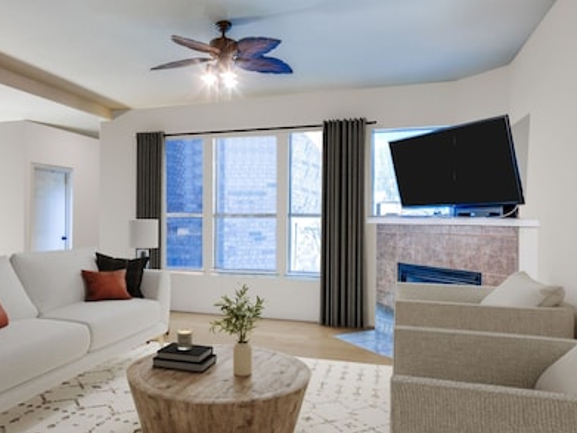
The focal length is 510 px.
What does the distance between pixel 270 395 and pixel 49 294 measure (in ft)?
7.14

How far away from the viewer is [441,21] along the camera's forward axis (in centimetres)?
400

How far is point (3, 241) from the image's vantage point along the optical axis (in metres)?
6.58

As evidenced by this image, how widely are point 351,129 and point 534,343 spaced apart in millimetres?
3877

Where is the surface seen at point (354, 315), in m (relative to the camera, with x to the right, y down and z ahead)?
(0.69, 1.06, 5.47)

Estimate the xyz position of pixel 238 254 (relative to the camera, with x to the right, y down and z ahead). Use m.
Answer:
(-0.61, 0.46, 6.07)

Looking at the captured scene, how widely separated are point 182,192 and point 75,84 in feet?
5.51

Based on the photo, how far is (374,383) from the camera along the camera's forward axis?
3.51 meters

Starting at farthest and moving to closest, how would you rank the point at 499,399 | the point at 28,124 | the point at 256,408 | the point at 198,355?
the point at 28,124
the point at 198,355
the point at 256,408
the point at 499,399

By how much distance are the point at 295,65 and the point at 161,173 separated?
2227 millimetres

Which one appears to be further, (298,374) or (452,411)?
(298,374)

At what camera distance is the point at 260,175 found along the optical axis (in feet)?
19.8

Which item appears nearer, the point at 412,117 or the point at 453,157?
the point at 453,157

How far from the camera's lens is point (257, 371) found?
2502 mm

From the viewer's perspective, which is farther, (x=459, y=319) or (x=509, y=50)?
(x=509, y=50)

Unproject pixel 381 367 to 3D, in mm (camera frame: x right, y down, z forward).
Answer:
(706, 1162, 3951)

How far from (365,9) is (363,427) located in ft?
8.92

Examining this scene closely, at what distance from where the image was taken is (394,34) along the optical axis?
4.21 metres

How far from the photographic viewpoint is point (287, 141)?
19.3 ft

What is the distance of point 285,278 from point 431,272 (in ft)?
5.46

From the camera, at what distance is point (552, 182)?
3.49 metres

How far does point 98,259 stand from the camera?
4.28 meters

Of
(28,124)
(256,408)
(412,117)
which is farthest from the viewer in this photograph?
(28,124)
